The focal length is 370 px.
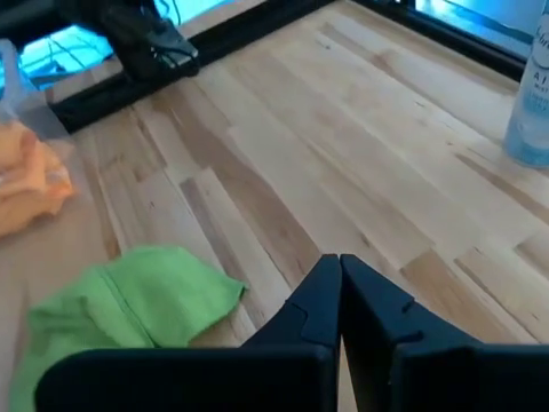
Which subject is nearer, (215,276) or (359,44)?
(215,276)

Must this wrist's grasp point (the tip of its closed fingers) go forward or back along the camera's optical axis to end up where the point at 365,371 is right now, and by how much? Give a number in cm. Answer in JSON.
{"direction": "back", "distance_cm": 3.2}

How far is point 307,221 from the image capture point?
384mm

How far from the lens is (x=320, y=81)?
522mm

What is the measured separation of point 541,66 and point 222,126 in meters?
0.370

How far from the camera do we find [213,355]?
0.035 metres

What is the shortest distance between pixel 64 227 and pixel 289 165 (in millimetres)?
284

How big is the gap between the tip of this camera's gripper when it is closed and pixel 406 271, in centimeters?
23.8

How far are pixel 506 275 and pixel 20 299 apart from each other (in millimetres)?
486

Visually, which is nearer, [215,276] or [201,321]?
[201,321]

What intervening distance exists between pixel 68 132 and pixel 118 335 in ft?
1.337

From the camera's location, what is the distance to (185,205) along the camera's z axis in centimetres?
44.3

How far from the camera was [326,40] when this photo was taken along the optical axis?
58.5cm

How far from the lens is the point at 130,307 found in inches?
12.49

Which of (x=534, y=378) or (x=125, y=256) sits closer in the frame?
(x=534, y=378)

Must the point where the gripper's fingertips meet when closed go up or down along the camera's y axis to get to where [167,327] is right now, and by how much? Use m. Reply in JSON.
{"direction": "down", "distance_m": 0.083}

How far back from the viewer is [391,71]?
0.497 meters

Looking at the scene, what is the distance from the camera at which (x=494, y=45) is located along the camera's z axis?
0.454 metres

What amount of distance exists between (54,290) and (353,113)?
1.303ft

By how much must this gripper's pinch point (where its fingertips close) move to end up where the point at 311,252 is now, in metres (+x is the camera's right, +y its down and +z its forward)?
(0.016, 0.026, 0.252)

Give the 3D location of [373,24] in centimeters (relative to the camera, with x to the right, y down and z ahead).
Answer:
(15.8, -29.0, 58.0)

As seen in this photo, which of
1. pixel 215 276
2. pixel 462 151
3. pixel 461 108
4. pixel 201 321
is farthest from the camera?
pixel 461 108

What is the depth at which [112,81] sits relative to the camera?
0.631 metres

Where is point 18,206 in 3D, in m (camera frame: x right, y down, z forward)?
(-0.294, 0.001, 0.454)

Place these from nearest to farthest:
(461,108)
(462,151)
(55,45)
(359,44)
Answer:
1. (462,151)
2. (461,108)
3. (359,44)
4. (55,45)

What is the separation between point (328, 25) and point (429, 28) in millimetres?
167

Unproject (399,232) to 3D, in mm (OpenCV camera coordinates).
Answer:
(120, 26, 347)
